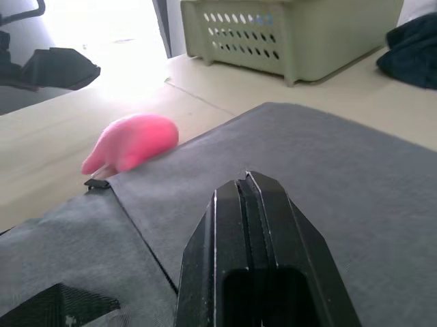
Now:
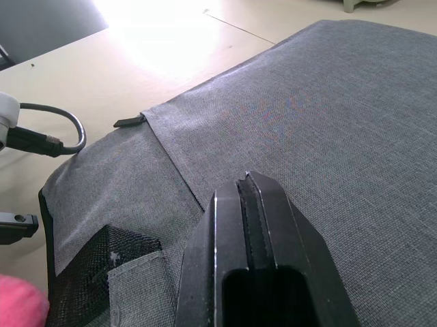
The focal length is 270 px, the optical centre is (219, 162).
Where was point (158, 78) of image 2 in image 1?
hidden
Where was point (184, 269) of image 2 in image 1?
on the gripper
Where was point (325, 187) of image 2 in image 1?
hidden
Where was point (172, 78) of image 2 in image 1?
hidden
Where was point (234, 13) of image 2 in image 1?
[193, 84]
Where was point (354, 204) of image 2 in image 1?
hidden
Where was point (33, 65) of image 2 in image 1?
out of view
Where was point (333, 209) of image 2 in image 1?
hidden
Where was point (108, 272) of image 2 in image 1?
out of view
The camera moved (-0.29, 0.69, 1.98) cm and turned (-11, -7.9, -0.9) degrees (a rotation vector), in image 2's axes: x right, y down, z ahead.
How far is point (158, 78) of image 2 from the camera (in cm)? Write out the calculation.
Match in image 1: hidden, so can't triangulate
Depth by eye ≈ 31.3 cm
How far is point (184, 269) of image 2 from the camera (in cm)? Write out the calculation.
Match in image 1: it moves with the camera, so can't triangulate
Depth by eye ≈ 6.2 cm
